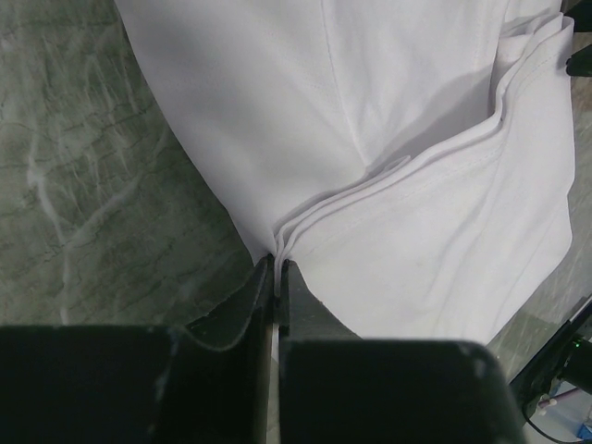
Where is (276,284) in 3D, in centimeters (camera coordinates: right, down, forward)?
(-0.6, 1.9, 11.3)

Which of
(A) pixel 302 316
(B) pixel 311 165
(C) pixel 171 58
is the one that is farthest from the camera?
(B) pixel 311 165

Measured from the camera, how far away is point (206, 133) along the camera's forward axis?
0.124m

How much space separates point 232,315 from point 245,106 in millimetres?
75

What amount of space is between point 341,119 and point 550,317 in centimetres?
43.8

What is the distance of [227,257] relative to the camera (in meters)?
0.148

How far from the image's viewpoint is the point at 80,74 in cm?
10.2

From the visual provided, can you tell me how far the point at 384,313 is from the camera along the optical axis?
19.8cm

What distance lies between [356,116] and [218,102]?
0.062 metres

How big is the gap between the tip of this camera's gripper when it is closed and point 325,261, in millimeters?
25

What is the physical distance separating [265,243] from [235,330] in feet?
0.225

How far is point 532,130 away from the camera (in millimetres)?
231

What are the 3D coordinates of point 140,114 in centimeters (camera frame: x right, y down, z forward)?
(-4.9, -3.5, 11.4)

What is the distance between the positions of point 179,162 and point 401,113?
105 mm

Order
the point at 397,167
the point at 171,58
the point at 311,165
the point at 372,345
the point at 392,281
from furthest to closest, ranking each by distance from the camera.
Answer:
1. the point at 392,281
2. the point at 397,167
3. the point at 311,165
4. the point at 171,58
5. the point at 372,345

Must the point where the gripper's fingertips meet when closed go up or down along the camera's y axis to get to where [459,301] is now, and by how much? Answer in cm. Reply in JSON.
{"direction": "down", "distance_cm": 3.4}

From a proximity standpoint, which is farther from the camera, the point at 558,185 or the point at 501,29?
the point at 558,185

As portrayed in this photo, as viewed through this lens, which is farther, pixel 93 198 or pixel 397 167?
pixel 397 167

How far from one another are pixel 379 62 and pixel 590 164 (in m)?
0.322

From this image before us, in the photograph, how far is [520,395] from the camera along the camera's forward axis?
448 mm

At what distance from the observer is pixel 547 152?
0.246 meters

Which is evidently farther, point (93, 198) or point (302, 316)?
point (93, 198)

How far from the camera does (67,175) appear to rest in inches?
4.23

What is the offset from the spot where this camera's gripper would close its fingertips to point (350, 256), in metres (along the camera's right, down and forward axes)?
(0.032, -0.003, 0.021)

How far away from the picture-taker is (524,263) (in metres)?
0.275

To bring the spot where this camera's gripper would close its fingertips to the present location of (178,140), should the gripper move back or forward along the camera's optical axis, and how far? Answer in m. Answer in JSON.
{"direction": "back", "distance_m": 0.027}

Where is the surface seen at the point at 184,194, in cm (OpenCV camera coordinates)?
(-4.0, -1.1, 13.0)
